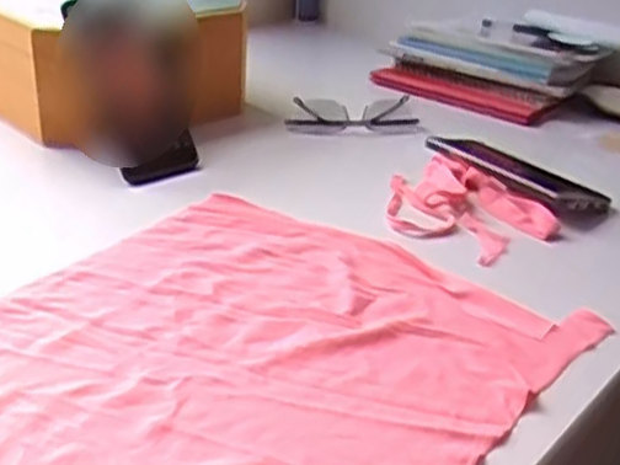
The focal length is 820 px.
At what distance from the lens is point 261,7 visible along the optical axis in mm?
1445

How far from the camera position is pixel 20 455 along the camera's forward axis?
1.285ft

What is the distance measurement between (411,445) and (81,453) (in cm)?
16.3

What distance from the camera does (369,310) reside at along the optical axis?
52.8 centimetres

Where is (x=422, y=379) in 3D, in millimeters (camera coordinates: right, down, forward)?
(64, 84, 466)

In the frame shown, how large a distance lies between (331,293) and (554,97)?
46.1 centimetres

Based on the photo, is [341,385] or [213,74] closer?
[341,385]

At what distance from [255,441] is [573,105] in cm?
61.9

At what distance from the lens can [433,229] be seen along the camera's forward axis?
25.15 inches

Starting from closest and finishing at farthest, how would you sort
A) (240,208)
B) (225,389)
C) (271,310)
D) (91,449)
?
(91,449) → (225,389) → (271,310) → (240,208)

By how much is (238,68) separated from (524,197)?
33.2 cm

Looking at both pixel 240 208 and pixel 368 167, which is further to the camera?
pixel 368 167

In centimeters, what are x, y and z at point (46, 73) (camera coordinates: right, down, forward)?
(-22.6, -13.7, 70.2)

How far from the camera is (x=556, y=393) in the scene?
468mm

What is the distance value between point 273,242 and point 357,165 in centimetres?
24.9

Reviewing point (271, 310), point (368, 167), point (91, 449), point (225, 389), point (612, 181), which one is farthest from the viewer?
point (612, 181)

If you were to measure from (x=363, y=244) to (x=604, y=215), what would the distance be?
9.12 inches

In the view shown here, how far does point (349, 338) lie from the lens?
1.600 ft

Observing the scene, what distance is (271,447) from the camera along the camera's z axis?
0.403 metres

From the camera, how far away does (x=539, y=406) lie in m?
0.457

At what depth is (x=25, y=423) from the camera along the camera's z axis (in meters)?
0.412

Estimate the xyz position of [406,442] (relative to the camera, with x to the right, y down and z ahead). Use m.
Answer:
(0.049, 0.107, 0.418)

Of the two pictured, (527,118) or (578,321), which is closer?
(578,321)
